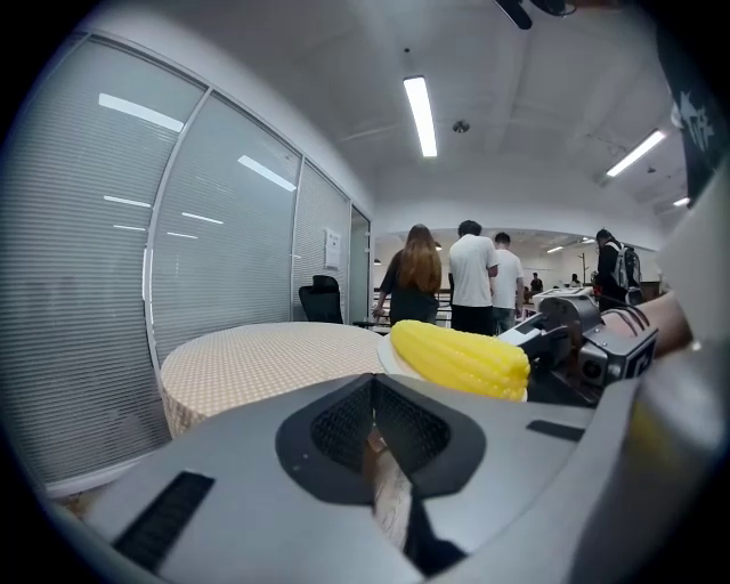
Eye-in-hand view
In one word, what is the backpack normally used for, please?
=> Carrying
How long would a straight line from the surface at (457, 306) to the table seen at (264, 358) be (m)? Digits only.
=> 1.54
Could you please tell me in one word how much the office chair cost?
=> Unknown
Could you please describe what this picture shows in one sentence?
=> A gripper is in the foreground near a yellow ear of corn and a round table with a patterned cover, while several people stand in the background of a bright room with glass partitions.
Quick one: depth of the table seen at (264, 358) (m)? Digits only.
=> 0.56
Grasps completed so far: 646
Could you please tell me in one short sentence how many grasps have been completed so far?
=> So far, 646 grasps have been completed.
